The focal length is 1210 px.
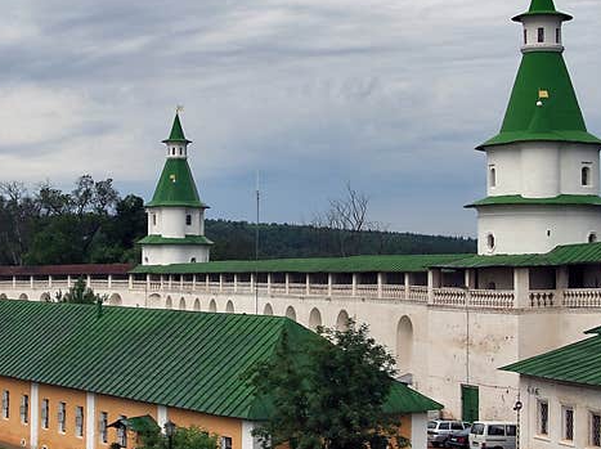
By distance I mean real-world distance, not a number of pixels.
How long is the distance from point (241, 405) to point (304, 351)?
202cm

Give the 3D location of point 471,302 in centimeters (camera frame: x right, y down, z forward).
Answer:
(622, 286, 4419)

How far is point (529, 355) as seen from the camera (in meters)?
41.5

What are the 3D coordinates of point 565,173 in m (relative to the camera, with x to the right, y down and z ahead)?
(10.11, -1.96, 46.45)

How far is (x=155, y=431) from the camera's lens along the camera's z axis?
90.7 ft

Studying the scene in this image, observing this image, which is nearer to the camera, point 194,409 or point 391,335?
point 194,409

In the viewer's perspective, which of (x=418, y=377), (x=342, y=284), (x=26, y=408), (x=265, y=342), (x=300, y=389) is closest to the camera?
(x=300, y=389)

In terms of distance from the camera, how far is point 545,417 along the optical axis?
36107mm

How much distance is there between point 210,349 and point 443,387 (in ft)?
47.7

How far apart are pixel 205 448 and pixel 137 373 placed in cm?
903

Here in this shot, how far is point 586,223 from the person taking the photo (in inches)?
1820

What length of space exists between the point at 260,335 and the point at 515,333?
39.7ft

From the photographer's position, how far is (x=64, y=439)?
3774 cm

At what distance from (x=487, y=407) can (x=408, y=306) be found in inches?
327

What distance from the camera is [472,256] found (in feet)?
154

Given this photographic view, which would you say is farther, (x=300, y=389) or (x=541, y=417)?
(x=541, y=417)

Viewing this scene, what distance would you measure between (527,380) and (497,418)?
572 cm

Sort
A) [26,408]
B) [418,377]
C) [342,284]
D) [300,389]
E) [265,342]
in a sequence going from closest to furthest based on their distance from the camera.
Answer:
[300,389]
[265,342]
[26,408]
[418,377]
[342,284]

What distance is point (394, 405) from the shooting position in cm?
3003

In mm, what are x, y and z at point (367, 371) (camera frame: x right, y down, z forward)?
(1481, 3254, 26843)

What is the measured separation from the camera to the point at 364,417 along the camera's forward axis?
26.4m

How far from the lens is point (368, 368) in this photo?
88.3 feet

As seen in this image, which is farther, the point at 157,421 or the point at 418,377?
the point at 418,377
